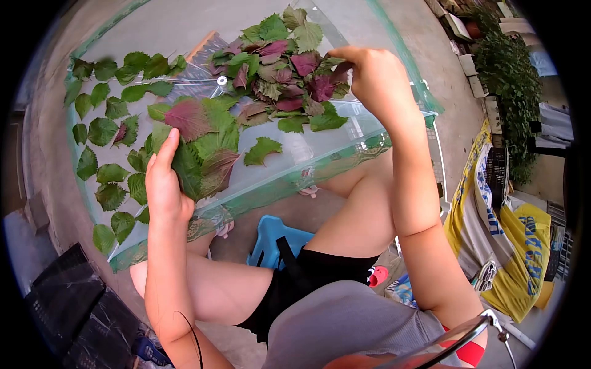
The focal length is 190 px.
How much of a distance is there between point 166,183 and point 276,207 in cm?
63.3

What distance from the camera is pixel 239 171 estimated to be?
0.282 meters

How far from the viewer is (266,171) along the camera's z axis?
0.267 meters

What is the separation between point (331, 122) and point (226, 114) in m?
0.187

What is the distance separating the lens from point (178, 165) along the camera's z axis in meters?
0.212

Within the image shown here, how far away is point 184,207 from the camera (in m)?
0.201

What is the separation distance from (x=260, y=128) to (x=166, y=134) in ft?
0.653

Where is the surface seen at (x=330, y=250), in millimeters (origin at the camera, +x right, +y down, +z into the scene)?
(90, 146, 417)

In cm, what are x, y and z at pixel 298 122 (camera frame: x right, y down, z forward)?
(1.2, -12.3, 34.1)

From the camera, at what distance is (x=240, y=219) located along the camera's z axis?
74.8 cm

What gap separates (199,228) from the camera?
0.831 ft

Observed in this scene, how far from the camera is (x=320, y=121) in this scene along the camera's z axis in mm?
321

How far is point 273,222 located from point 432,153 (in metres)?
0.735

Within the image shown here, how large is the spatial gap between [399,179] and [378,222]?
5.00 inches

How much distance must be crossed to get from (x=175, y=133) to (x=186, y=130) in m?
0.016

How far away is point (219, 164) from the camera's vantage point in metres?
0.209

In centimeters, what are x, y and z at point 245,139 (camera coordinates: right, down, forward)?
(-8.7, -9.2, 34.2)

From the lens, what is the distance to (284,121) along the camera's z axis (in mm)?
352
